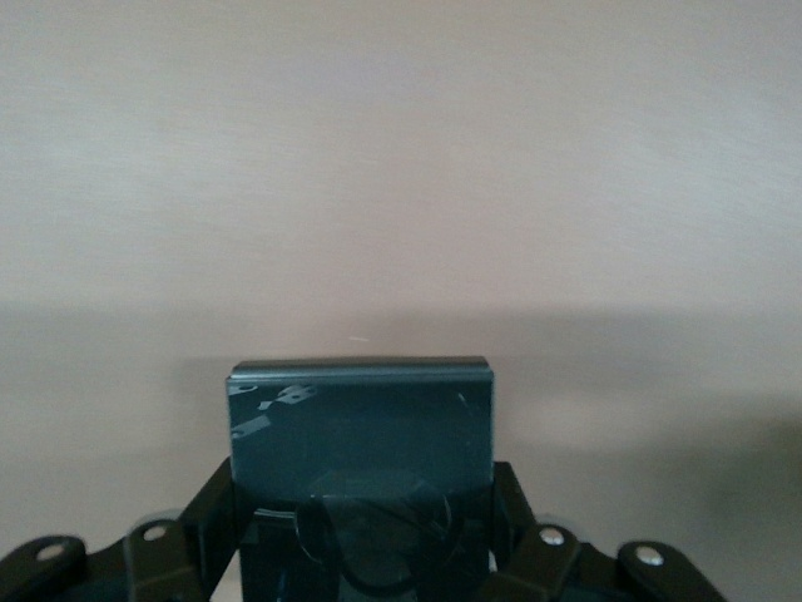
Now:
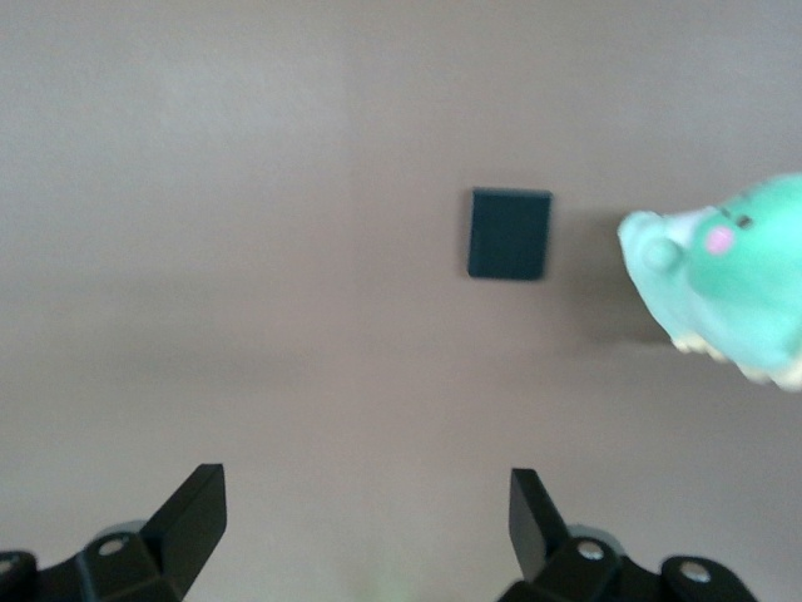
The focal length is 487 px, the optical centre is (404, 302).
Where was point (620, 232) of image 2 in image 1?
out of view
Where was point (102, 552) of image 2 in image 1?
on the gripper
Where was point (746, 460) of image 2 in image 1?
out of view
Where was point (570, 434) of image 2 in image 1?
out of view
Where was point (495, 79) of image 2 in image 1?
[558, 85]
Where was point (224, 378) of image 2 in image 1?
out of view
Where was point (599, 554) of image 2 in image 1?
on the gripper
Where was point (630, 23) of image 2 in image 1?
out of view
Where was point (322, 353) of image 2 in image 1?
out of view
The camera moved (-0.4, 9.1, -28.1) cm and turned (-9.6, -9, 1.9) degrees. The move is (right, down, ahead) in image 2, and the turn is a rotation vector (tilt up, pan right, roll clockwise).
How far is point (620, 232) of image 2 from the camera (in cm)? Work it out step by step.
Same point in image 1: out of view, so can't triangulate
Depth by eye ~ 43.9 cm
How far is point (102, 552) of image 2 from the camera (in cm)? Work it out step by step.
Same point in image 1: it moves with the camera, so can't triangulate
Depth by eye ~ 10.2 cm
